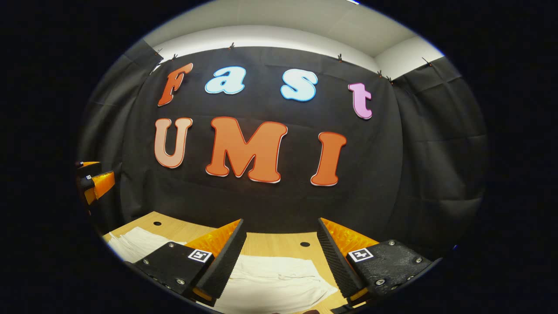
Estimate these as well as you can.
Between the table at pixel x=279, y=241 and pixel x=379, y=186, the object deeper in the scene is pixel x=379, y=186.
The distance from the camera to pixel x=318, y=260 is 46.8 centimeters.
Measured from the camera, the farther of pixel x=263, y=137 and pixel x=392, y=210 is pixel x=392, y=210.
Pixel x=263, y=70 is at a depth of 66.7 centimeters.
